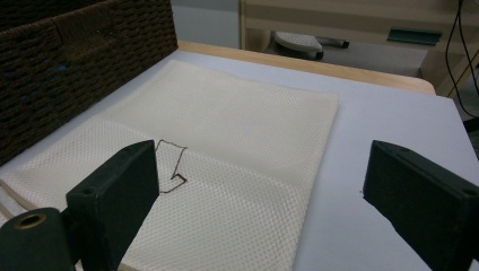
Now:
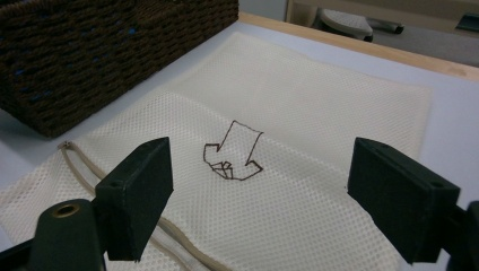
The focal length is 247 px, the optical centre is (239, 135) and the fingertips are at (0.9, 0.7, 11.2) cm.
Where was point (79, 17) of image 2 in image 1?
[1, 59]
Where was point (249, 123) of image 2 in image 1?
[175, 141]
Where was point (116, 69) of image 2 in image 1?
[49, 104]
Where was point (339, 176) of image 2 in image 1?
[255, 179]
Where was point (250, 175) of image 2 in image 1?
[174, 187]
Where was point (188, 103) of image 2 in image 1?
[119, 128]
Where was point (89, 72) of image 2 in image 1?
[18, 109]
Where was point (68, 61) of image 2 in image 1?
out of view
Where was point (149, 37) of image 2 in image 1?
[82, 72]
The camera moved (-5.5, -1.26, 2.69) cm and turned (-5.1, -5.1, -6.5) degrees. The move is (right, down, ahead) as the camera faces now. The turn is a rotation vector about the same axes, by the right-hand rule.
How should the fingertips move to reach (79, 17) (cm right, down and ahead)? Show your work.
In image 1: (1, 59)
Lens distortion: small
With the camera's turn undone = (1, 59) rotated by (5.1, 5.1, 6.5) degrees = (43, 17)
Parallax in x = 43 - 79 = -36 px
Pixels from centre = 43 - 239 = -196 px
Depth = (focal length * move right - pixels from centre * move ahead) / parallax = (247 * (-5.5) - (-196) * 2.69) / (-36) = (-1358.5 - (-527.24)) / (-36) = -831.26 / (-36) = 23.1 cm
Right of the camera: about -15.1 cm
Down from the camera: about -11.2 cm
From the fingertips = (right, down, depth) - fingertips = (-15.1, -11.2, 23.1) - (0.9, 0.7, 11.2) = (-16.0, -11.9, 11.9) cm
Would closing now pinch that exact spot? no
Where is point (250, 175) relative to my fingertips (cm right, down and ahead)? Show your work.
In image 1: (174, 187)
Lens distortion: small
With the camera's turn undone = (174, 187) rotated by (5.1, 5.1, 6.5) degrees = (194, 157)
Parallax in x = 194 - 250 = -56 px
Pixels from centre = 194 - 239 = -45 px
Depth = (focal length * move right - pixels from centre * move ahead) / parallax = (247 * (-5.5) - (-45) * 2.69) / (-56) = (-1358.5 - (-121.05)) / (-56) = -1237.45 / (-56) = 22.1 cm
Right of the camera = (x - centre x) * depth / focal length = (250 - 239) * 22.1 / 247 = 1.0 cm
Down from the camera = (y - centre y) * depth / focal length = (175 - 135) * 22.1 / 247 = 3.6 cm
From the fingertips = (right, down, depth) - fingertips = (1.0, 3.6, 22.1) - (0.9, 0.7, 11.2) = (0.1, 2.9, 10.9) cm
Would closing now pinch that exact spot? no
